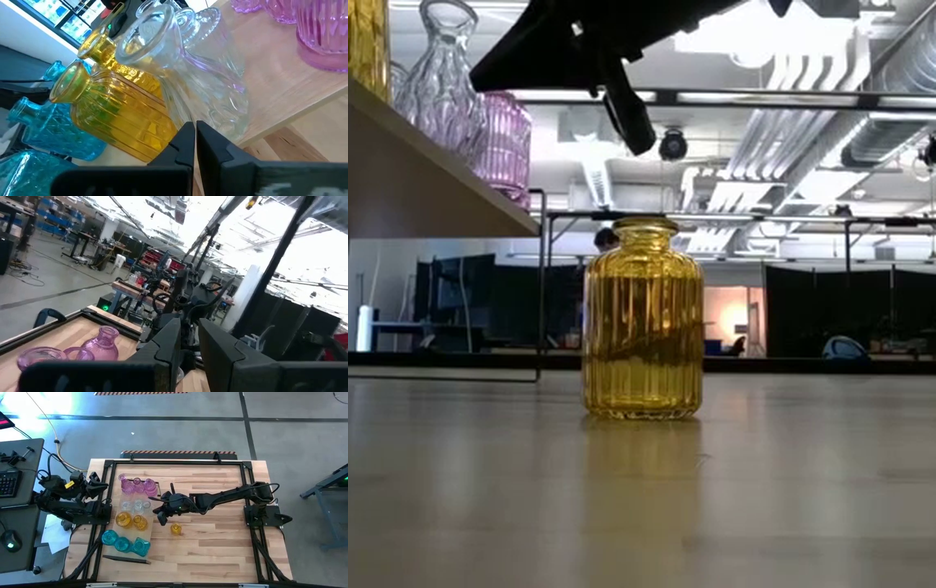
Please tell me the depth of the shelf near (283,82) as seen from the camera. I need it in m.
Roughly 0.154 m.

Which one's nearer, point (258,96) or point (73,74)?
Point (73,74).

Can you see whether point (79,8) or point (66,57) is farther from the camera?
Point (66,57).

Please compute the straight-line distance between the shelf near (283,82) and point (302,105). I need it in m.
Roughly 0.027 m.

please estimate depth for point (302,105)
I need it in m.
Roughly 0.135 m.

